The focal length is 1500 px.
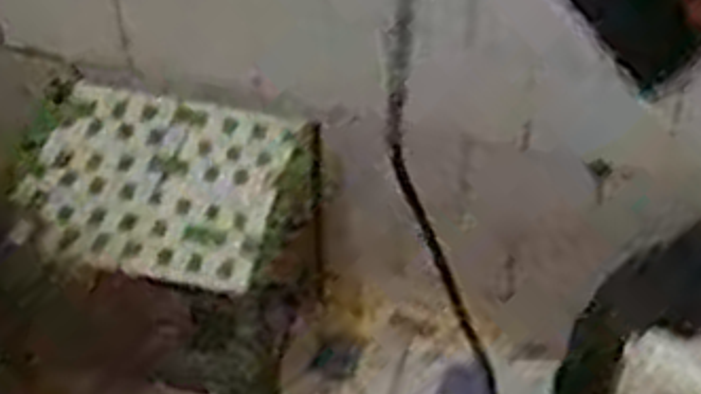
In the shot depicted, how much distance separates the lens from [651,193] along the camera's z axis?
3.745ft

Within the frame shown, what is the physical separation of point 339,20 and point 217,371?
1.260 feet

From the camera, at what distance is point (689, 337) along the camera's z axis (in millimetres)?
1156

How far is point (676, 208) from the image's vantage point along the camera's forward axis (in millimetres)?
1139

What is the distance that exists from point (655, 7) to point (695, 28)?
0.015 m

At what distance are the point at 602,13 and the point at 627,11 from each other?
1.2cm

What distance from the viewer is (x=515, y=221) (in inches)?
47.81

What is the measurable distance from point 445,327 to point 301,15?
370mm

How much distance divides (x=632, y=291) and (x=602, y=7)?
694mm

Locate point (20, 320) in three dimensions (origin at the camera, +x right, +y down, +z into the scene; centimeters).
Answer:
(-28.2, 10.6, 129.5)

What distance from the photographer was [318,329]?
131.0 cm

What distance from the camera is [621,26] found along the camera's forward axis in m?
0.502

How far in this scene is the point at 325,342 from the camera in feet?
4.284

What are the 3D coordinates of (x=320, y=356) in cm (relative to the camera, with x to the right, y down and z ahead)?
(-2.6, 13.9, 130.2)

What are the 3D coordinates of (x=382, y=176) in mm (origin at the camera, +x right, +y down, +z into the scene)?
(28, -18, 1334)

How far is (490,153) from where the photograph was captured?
1.194 metres

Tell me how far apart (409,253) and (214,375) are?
201 millimetres

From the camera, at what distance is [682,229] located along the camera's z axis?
114.1 cm
